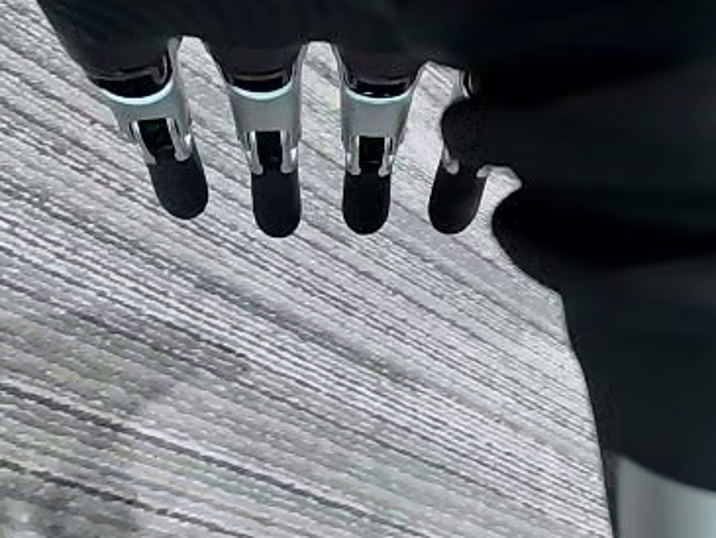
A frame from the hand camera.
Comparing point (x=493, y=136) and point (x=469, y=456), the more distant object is point (x=469, y=456).
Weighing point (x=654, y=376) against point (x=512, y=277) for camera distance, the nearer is point (x=654, y=376).
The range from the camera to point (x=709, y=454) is 3 inches.
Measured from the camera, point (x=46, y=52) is 14 inches away.
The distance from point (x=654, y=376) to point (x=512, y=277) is 20 inches.
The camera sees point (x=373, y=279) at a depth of 18 inches.
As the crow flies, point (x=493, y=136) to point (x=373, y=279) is 15 inches.
